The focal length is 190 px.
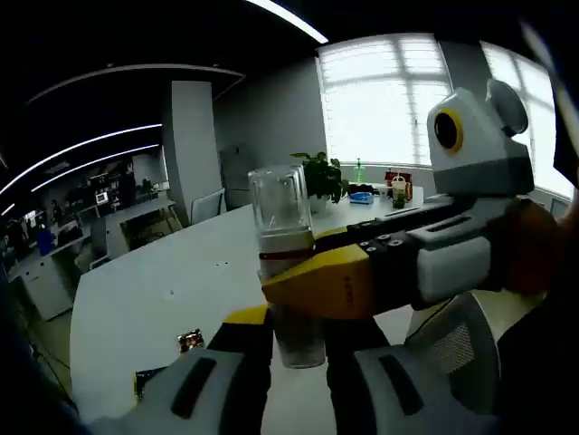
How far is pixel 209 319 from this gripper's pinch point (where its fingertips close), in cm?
39.1

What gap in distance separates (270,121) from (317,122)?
2.823 ft

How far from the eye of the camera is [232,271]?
1.964ft

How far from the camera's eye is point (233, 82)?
2.87 metres

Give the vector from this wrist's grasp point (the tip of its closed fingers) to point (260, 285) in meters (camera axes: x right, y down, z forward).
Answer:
(-0.092, 0.145, 0.392)

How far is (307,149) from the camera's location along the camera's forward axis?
2.65 metres

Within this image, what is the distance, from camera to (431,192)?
182.0 cm

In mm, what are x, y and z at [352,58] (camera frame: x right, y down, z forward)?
(797, -2131, 1811)

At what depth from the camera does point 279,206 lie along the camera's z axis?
0.293ft

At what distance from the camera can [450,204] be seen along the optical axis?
9.0cm

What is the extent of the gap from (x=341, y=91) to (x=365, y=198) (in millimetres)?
1840

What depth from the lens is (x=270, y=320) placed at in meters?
0.10

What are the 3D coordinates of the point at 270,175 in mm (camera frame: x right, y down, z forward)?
(-11, -20, 88)

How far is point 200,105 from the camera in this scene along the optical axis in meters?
2.41

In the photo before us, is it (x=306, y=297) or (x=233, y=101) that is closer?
(x=306, y=297)

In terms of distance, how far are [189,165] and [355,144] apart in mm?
2405

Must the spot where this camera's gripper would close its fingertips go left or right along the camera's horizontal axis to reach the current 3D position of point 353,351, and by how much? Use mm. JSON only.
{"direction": "right", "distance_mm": 25}

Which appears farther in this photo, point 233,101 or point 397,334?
point 233,101

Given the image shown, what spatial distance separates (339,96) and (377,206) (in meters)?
1.88

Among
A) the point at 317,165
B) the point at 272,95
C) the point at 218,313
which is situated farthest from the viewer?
the point at 272,95

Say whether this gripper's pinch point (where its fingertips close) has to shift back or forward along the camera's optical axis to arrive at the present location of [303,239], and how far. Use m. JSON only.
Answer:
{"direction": "back", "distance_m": 0.035}

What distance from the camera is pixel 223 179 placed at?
3.85 meters

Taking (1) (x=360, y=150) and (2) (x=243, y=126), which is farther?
(2) (x=243, y=126)

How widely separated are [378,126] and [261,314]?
2.51m

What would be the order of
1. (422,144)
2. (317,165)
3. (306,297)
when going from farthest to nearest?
(422,144) → (317,165) → (306,297)

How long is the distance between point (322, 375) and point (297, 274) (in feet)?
1.02

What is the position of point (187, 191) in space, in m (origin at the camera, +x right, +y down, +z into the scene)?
(-1.587, -0.385, 2.550)
